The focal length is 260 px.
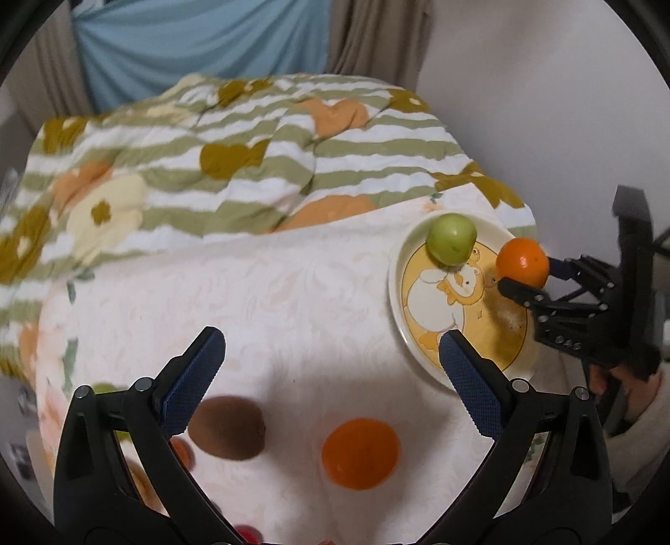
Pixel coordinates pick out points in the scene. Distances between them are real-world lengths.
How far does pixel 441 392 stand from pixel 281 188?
16.71 inches

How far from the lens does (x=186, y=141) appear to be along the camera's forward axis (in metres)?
0.562

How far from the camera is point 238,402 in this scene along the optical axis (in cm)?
15.2

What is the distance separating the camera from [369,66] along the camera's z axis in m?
1.046

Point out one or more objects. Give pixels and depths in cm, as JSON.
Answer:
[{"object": "kiwi", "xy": [228, 428], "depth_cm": 13.5}]

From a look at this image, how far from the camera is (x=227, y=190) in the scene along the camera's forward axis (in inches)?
19.00

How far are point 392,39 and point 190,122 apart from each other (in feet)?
3.270

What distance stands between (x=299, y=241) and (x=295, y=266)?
0.033m

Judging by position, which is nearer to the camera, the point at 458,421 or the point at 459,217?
the point at 458,421

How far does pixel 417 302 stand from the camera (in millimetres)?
233

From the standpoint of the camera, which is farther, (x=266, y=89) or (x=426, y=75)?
(x=426, y=75)

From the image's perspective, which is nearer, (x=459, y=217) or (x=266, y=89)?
(x=459, y=217)

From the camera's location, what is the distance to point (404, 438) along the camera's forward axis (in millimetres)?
172

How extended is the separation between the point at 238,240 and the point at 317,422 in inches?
7.86

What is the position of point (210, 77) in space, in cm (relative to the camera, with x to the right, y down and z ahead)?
(-53.6, -77.9, 83.3)

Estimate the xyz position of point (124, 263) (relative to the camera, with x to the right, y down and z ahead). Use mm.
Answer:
(-251, 9, 235)

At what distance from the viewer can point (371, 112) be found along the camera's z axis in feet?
2.434

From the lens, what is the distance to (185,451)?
14.1 cm
